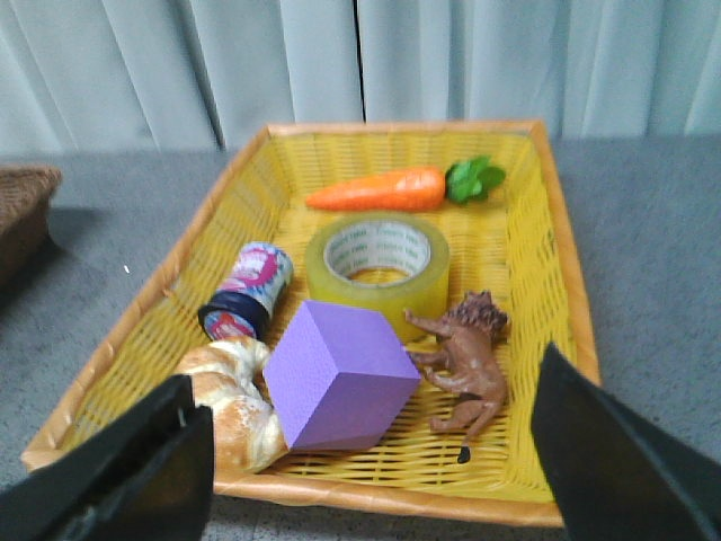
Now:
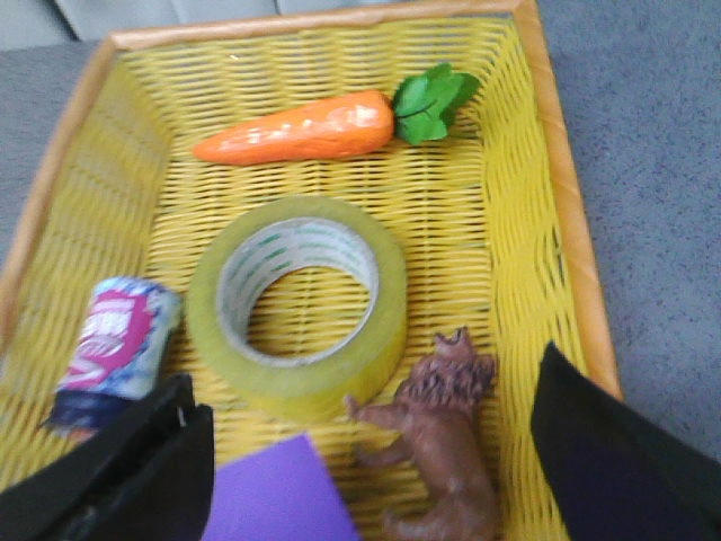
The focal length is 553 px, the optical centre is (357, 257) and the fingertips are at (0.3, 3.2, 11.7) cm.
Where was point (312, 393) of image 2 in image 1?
[384, 301]
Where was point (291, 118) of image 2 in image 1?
[376, 180]
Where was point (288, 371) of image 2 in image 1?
[369, 289]
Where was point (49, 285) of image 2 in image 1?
[208, 249]
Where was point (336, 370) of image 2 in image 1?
[400, 290]
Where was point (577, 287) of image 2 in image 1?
[562, 253]
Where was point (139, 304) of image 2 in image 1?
[270, 257]
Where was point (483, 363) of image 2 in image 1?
[500, 310]
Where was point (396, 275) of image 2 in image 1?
[443, 252]
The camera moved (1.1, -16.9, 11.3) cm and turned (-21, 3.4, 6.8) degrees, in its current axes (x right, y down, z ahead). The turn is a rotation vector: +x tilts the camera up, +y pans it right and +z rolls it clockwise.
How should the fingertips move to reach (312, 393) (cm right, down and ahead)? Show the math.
Same point in image 1: (384, 301)
Lens distortion: small
Corrected for the turn = (384, 301) rotated by (21, -3.4, -6.8) degrees = (344, 93)
Shift in y = 93 - 393 = -300 px
Pixels from centre = 93 - 257 = -164 px
Depth = (focal length * move down - pixels from centre * move ahead) / shift = (553 * (-16.9) - (-164) * 11.3) / (-300) = (-9345.7 - (-1853.2)) / (-300) = -7492.5 / (-300) = 25.0 cm
Right of the camera = (x - centre x) * depth / focal length = (312 - 357) * 25.0 / 553 = -2.0 cm
Down from the camera = (y - centre y) * depth / focal length = (393 - 257) * 25.0 / 553 = 6.1 cm
From the fingertips = (right, down, depth) - fingertips = (-2.0, 6.1, 25.0) - (0.3, 3.2, 11.7) = (-2.3, 2.9, 13.3) cm
Would the fingertips close on that exact spot? no
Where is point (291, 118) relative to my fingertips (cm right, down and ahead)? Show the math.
Same point in image 1: (376, 180)
Lens distortion: small
Corrected for the turn = (376, 180) rotated by (21, -3.4, -6.8) degrees = (319, -48)
Shift in y = -48 - 118 = -166 px
Pixels from centre = -48 - 257 = -305 px
Depth = (focal length * move down - pixels from centre * move ahead) / shift = (553 * (-16.9) - (-305) * 11.3) / (-166) = (-9345.7 - (-3446.5)) / (-166) = -5899.2 / (-166) = 35.5 cm
Right of the camera = (x - centre x) * depth / focal length = (291 - 357) * 35.5 / 553 = -4.2 cm
Down from the camera = (y - centre y) * depth / focal length = (118 - 257) * 35.5 / 553 = -8.9 cm
From the fingertips = (right, down, depth) - fingertips = (-4.2, -8.9, 35.5) - (0.3, 3.2, 11.7) = (-4.5, -12.1, 23.8) cm
Would the fingertips close on that exact spot? no
